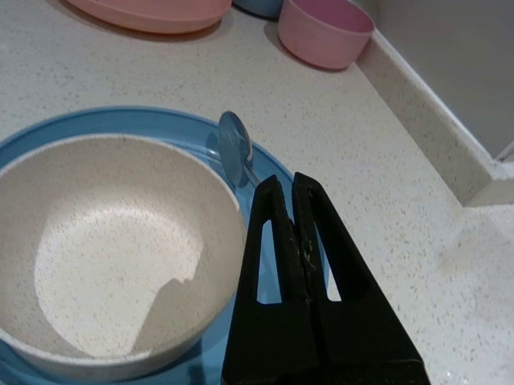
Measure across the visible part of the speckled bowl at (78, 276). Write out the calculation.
Actual size ≈ 12.0 cm
Edges: (17, 351), (181, 151)
Apparent size = √((181 - 17)² + (351 - 151)²) = 259 px
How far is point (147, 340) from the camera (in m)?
0.18
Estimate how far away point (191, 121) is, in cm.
27.5
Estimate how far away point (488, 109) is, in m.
0.33
